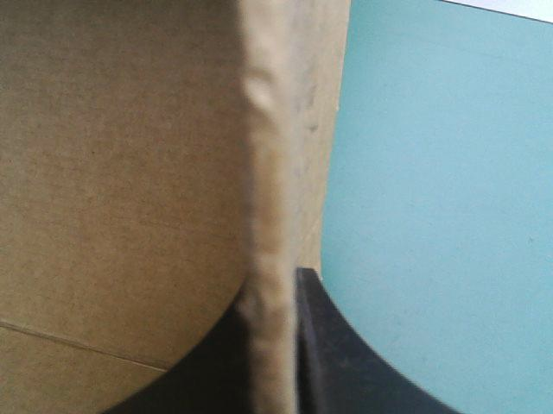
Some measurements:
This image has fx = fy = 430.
which one is more distant point 509,22 or point 346,218

Point 509,22.

Measure how far point 544,222 and point 444,188 are from each other. In inches, please.

3.0 inches.

Distance of point 353,78 relative to point 346,218? In inches, please.

5.6 inches.

What's the depth of point 353,78 in this frame? In inches, please.

16.0 inches.

Looking at this photo, what's the depth of point 443,198? In inches, please.

13.6 inches.

Of the two, point 396,113 and point 544,222, which is closest to the camera?

Point 544,222.

Depth reading at point 444,188? In inches, please.

13.8 inches.

